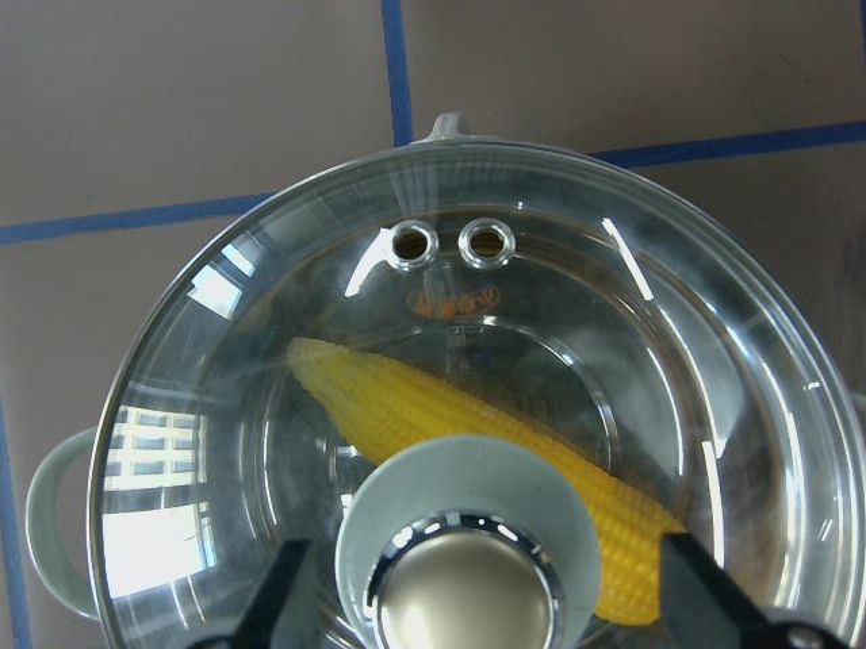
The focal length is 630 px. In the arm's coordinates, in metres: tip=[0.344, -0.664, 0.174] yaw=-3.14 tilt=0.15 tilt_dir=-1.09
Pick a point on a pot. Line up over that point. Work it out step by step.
Pot: at (536, 277)
Going straight down, the gripper lands at: (483, 555)
Offset right in the picture ≈ 0.024 m
Offset up in the picture ≈ 0.082 m
Picture right, in the arm's axes = (cos(yaw), sin(yaw)) = (cos(-3.14), sin(-3.14)) = (-1.000, -0.002)
Picture up, in the arm's axes = (-sin(yaw), cos(yaw)) = (0.002, -1.000)
Move = offset right × picture right + offset up × picture up = 0.024 × (-1.000, -0.002) + 0.082 × (0.002, -1.000) = (-0.024, -0.082) m
Goal = tip + move = (0.344, -0.664) + (-0.024, -0.082) = (0.320, -0.746) m
Distance to move = √((-0.024)² + (-0.082)²) = 0.085 m
Already lined up (within 0.02 m)? 0.085 ≥ 0.02, so no
